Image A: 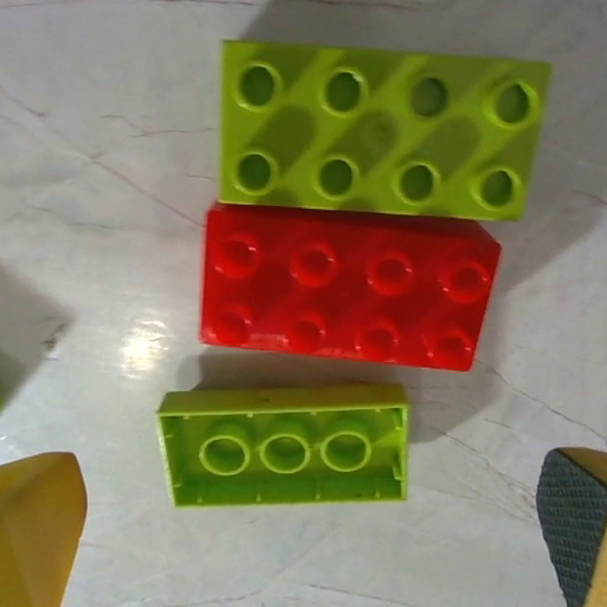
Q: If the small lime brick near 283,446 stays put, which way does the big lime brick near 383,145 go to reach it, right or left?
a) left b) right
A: a)
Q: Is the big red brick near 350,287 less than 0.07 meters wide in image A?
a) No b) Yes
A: b)
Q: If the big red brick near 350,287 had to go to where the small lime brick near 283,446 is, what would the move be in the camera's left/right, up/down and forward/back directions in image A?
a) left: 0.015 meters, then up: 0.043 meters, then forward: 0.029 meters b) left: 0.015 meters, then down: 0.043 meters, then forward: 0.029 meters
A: b)
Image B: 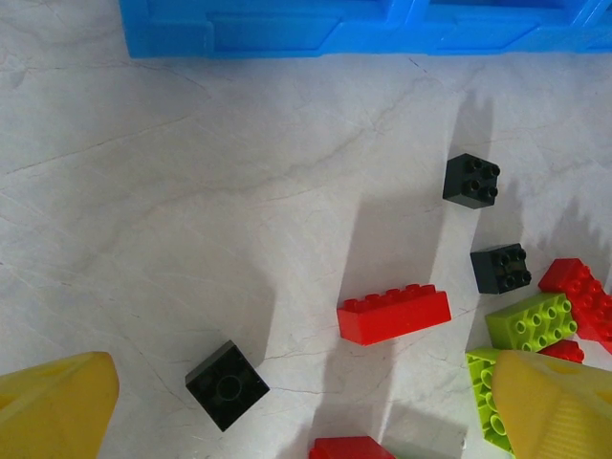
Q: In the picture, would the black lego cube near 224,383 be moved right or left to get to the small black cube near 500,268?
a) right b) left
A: a)
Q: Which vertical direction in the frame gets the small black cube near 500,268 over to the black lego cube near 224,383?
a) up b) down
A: b)
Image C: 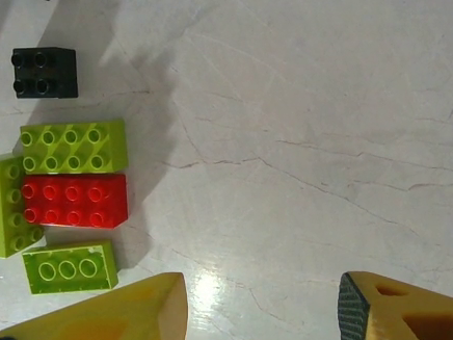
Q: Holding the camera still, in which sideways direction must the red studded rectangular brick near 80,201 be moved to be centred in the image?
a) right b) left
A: a)
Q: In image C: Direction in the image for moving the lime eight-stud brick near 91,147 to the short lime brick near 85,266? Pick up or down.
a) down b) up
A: a)
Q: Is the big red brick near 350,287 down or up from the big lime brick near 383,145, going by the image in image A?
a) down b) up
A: a)
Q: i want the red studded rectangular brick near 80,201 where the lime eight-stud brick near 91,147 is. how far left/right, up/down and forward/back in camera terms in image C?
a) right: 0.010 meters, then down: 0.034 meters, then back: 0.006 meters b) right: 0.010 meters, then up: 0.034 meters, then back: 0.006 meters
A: b)
